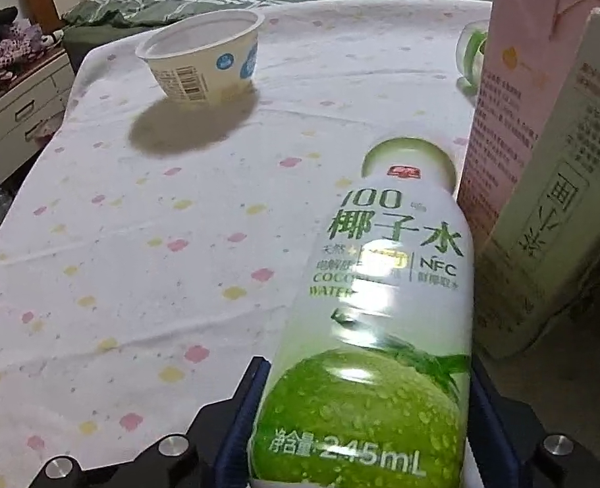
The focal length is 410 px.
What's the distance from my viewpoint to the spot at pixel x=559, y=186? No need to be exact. 0.08 m
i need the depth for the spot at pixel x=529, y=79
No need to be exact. 0.10 m
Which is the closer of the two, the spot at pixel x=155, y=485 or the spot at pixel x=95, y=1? the spot at pixel x=155, y=485
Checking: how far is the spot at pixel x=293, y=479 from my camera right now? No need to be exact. 0.07 m
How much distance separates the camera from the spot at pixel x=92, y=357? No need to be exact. 0.15 m
